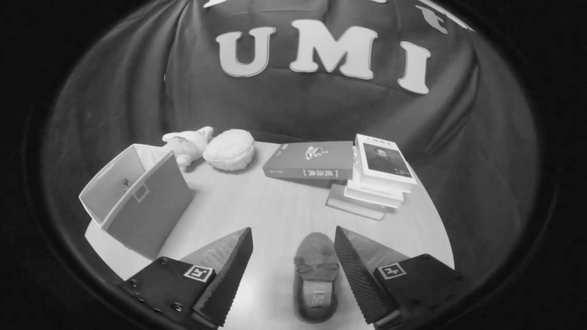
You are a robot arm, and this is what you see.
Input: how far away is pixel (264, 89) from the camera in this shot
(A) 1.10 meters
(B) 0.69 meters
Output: (B)
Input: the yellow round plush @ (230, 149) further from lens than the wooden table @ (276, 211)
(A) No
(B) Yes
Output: (B)
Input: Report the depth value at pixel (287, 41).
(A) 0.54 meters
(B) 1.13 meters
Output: (A)
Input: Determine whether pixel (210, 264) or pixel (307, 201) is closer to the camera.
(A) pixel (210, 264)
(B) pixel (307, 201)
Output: (A)
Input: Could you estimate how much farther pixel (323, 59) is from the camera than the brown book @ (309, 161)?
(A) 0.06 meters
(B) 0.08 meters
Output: (B)
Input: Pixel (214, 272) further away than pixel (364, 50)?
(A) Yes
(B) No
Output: (B)
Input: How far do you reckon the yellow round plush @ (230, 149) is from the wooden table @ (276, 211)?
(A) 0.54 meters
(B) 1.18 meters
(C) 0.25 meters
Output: (C)
